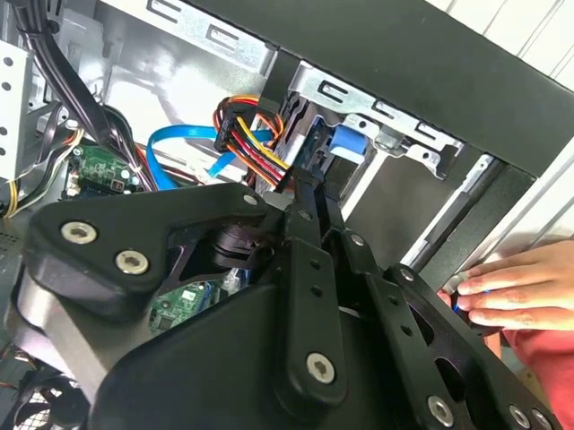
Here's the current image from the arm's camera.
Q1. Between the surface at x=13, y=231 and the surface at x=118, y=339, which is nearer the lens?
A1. the surface at x=118, y=339

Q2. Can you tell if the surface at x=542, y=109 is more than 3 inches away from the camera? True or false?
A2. true

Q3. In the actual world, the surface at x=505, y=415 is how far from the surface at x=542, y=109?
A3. around 5.0 inches

